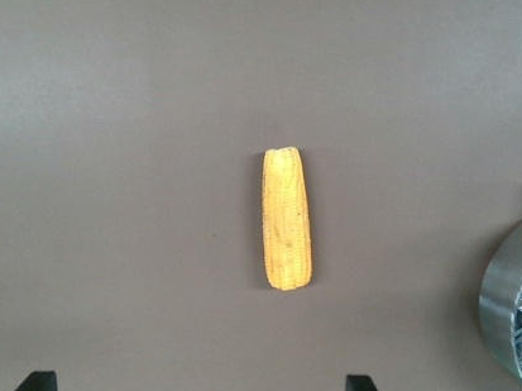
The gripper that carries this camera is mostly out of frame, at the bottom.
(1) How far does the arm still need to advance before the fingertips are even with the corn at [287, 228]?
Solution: 35.7 cm.
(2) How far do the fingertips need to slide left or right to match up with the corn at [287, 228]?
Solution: Right 6.6 cm.
